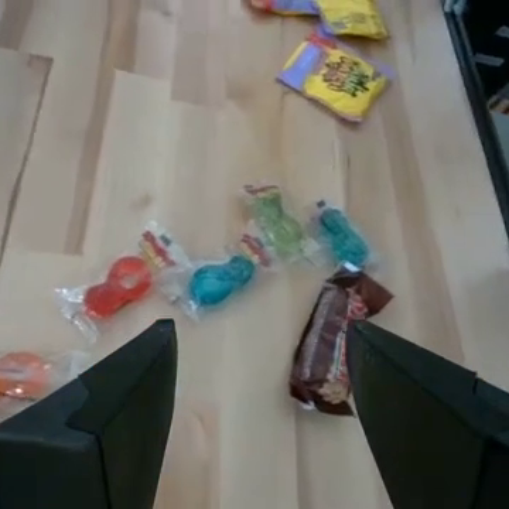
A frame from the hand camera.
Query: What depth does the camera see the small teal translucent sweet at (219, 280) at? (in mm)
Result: 277
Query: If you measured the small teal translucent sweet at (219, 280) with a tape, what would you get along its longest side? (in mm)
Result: 41
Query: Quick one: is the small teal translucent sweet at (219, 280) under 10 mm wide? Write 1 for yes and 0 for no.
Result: 0
